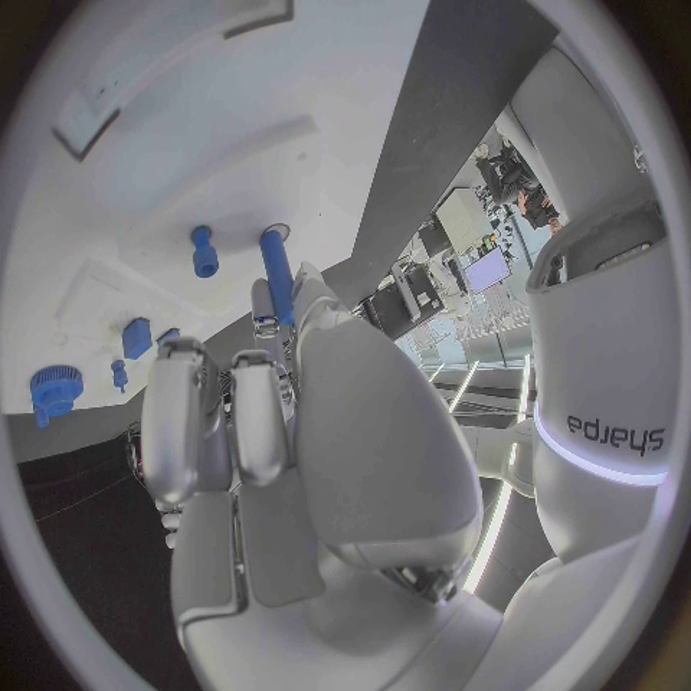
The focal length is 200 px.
Checking: how far is the long blue pin at (275, 272) from my camera right now?
approx. 12 cm
Please report the distance between the lens and pixel (337, 223).
approx. 16 cm
Are the camera and the short blue peg at (202, 249) more than 20 cm apart?
no
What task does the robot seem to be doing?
Handling small blue parts
Between the short blue peg at (202, 249) and the long blue pin at (275, 272), what's the distance?
approx. 5 cm
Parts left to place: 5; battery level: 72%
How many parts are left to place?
5 parts
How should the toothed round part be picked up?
Grip it gently by opposite sides of its rim and lift it straight up.
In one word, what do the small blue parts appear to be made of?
Plastic
